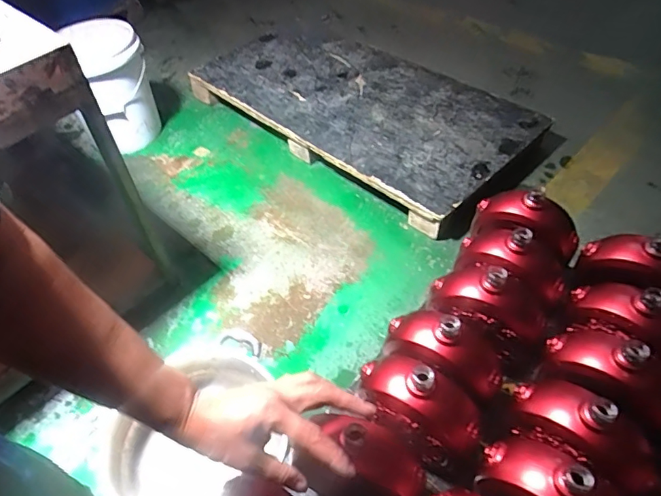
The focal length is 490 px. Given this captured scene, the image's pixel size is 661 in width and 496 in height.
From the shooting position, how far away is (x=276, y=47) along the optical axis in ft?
5.899

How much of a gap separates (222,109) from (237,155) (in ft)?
0.822

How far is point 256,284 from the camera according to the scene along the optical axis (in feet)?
4.331

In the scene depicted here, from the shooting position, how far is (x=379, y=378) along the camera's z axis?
0.550 meters

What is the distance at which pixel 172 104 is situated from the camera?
6.061 feet

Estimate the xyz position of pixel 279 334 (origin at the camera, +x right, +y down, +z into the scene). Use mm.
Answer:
(-130, 220, 1226)

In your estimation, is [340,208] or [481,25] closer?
[340,208]

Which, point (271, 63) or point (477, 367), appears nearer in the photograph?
point (477, 367)

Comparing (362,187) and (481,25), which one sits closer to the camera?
(362,187)

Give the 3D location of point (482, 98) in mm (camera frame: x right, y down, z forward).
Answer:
(473, -466, 1543)

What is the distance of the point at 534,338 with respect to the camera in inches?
23.32

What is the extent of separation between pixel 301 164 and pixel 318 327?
60.6 centimetres

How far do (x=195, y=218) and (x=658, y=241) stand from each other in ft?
3.934

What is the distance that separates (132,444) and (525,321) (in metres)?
0.764

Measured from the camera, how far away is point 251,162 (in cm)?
163.0

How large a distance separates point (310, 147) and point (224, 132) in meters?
0.389

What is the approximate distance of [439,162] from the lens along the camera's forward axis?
1407 mm

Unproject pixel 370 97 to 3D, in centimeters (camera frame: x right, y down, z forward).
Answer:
(12.9, -49.1, 159.2)

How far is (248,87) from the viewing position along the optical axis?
1684 mm

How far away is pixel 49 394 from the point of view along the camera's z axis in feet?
3.675

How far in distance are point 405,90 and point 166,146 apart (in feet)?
2.786

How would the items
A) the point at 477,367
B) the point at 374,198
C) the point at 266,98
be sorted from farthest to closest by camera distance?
the point at 266,98
the point at 374,198
the point at 477,367

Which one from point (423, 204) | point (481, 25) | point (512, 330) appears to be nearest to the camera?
point (512, 330)
